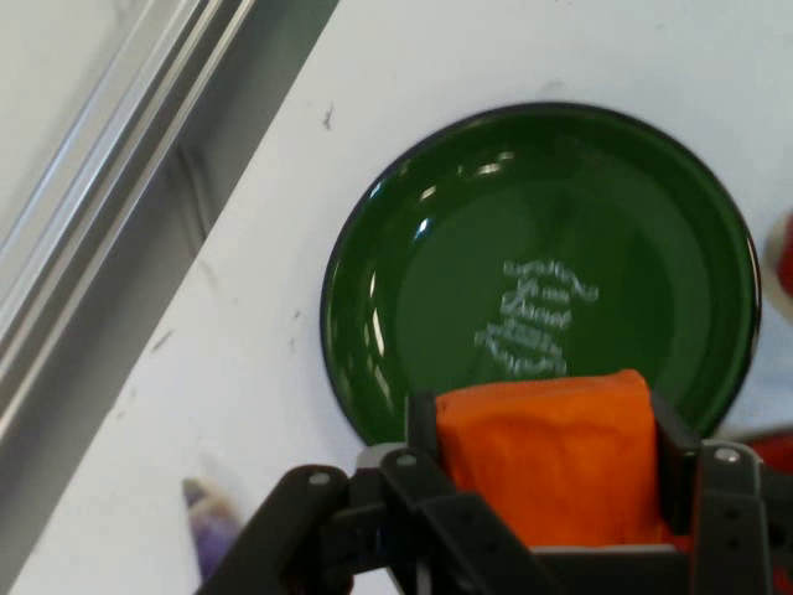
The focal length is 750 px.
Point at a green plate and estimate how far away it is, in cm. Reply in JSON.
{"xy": [547, 262], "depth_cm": 41.6}
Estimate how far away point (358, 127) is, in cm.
48.6
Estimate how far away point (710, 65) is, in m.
0.414
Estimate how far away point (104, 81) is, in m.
0.593
